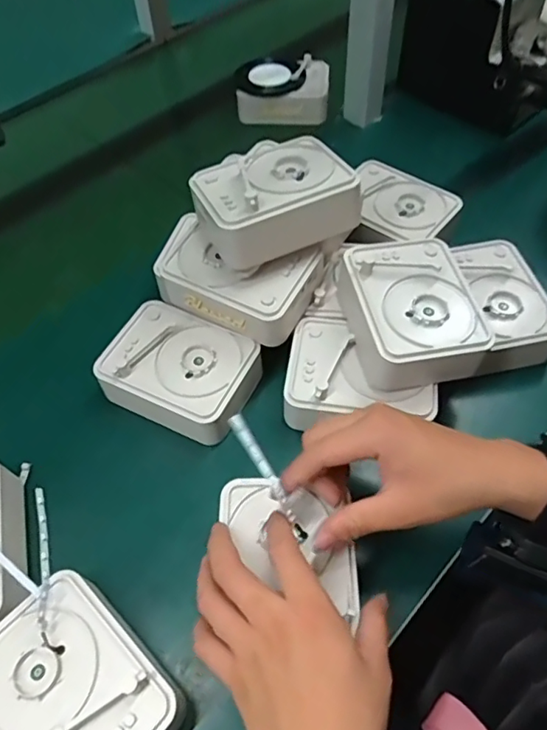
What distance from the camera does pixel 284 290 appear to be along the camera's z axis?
0.460 meters

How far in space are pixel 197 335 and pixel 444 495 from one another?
254 millimetres

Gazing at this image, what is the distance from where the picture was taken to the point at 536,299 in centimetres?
49.7

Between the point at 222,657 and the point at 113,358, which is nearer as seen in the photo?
the point at 222,657

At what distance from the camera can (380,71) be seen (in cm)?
69.3

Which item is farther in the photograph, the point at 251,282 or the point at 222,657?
the point at 251,282

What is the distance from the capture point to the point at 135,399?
1.545 ft

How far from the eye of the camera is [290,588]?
1.081 ft

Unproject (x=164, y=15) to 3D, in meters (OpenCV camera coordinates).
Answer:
(-0.179, -0.575, 0.896)

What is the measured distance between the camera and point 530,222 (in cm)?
63.4

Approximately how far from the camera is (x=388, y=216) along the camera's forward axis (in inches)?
22.47

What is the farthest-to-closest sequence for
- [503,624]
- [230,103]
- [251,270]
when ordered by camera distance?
[230,103], [503,624], [251,270]

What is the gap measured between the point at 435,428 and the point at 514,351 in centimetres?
16.8

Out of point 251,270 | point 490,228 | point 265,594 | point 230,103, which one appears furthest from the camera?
point 230,103

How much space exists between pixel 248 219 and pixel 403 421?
0.195 metres

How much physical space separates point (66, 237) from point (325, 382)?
0.400m

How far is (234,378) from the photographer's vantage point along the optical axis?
462 mm

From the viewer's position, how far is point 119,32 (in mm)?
1015

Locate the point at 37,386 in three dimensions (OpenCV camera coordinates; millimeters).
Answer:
(-293, 26, 676)

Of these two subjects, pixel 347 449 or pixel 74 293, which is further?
pixel 74 293

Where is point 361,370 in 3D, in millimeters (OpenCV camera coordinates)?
(75, 5, 463)

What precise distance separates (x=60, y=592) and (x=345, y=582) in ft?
0.639

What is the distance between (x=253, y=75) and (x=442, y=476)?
0.652 m
